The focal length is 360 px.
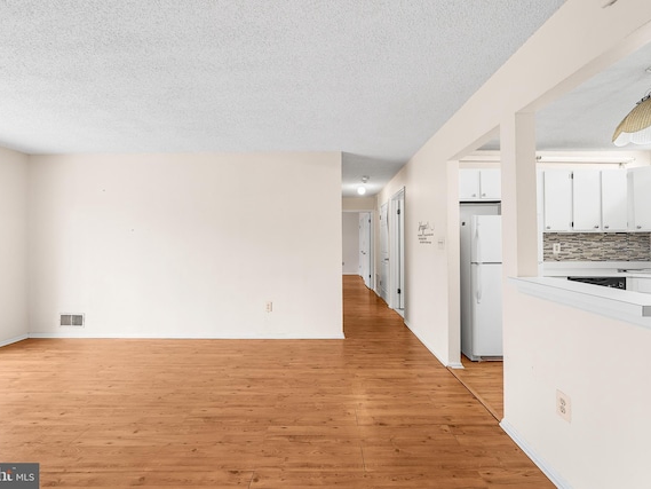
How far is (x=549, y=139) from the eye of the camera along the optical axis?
13.5ft

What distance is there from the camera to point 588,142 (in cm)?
421

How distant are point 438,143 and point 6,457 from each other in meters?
4.21

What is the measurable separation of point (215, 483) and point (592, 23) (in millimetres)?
2850

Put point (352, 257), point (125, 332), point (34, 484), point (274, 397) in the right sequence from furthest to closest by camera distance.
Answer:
1. point (352, 257)
2. point (125, 332)
3. point (274, 397)
4. point (34, 484)

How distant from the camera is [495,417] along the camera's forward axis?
257 cm

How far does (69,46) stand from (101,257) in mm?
3238

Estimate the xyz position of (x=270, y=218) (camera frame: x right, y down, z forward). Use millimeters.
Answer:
(-723, -347, 4759)

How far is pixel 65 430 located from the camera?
242cm

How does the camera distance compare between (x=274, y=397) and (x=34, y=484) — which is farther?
(x=274, y=397)

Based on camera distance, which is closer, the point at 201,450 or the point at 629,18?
the point at 629,18

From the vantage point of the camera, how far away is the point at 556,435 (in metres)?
1.88

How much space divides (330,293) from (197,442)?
2.70 m

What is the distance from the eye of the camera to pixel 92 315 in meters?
4.75

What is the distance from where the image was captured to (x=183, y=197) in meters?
4.76

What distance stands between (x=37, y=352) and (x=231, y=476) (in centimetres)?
357

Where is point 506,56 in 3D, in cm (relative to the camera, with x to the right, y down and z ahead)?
(115, -119, 230)

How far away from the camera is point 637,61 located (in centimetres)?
236

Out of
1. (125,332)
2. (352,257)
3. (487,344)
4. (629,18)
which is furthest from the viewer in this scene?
(352,257)

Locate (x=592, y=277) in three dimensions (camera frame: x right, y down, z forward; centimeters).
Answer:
(277, 34, 376)

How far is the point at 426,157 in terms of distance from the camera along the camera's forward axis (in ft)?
14.3

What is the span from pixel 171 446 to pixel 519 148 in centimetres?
282
